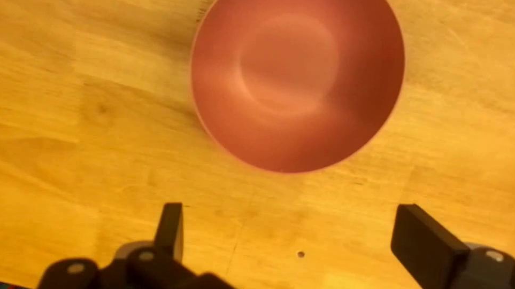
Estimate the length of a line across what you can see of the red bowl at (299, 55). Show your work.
True size: about 17.8 cm
Edge pixels: (191, 76), (402, 76)
Size in the image = 402 - 191 = 211 px
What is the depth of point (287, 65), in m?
0.393
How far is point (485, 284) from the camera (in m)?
0.095
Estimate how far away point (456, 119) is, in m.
0.422
